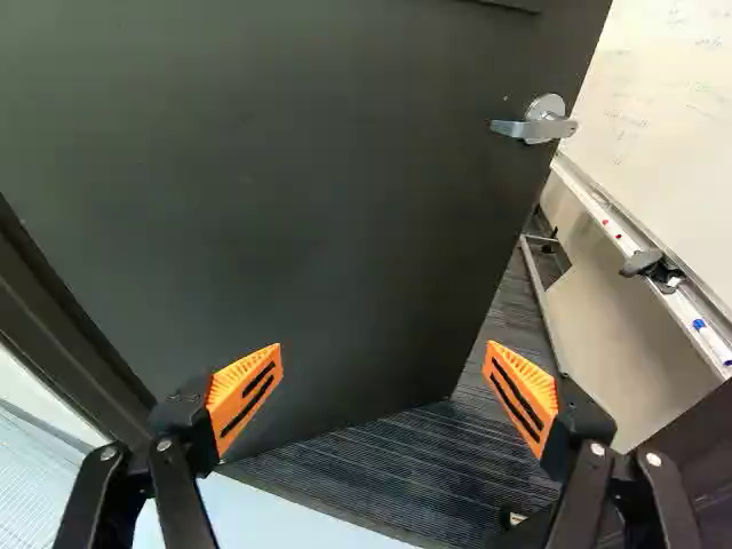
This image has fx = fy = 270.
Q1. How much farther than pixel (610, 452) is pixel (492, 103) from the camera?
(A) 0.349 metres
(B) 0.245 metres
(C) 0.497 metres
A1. (A)

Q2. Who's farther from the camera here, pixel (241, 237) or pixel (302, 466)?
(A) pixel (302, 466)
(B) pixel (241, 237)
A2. (A)

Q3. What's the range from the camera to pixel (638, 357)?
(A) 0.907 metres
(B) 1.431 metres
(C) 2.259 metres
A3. (A)

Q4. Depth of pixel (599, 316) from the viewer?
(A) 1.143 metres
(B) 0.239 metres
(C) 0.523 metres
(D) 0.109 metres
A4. (A)

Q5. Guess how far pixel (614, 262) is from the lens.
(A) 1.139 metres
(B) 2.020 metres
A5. (A)

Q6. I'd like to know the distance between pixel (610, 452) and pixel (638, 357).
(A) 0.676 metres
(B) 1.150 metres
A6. (B)

